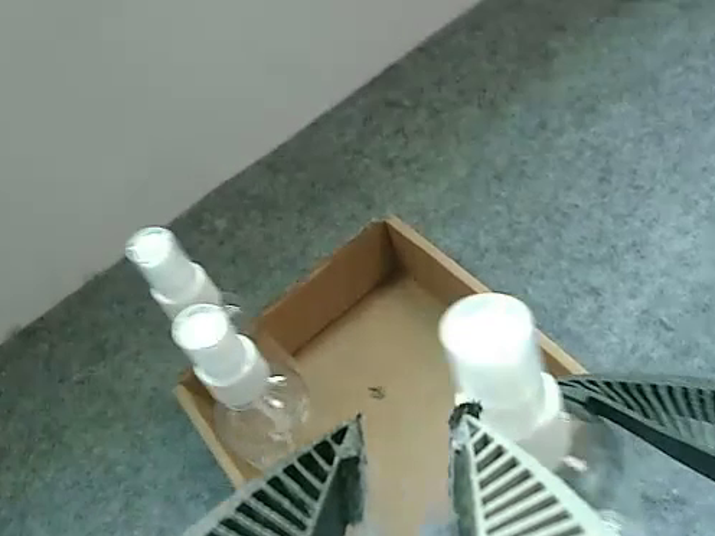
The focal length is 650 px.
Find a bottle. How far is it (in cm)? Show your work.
Pixel: (179, 281)
Edges: (158, 302), (197, 263)
Apparent size = sqrt((197 - 158)^2 + (302 - 263)^2) = 55 px
Physical size ≈ 2.2 cm
Depth = focal length * physical size / apparent size = 650 * 2.2 / 55 = 26.0 cm
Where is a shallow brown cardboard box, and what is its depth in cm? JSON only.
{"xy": [355, 324], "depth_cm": 37.9}
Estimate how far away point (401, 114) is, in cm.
46.9
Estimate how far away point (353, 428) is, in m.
0.131
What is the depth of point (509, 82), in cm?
45.6
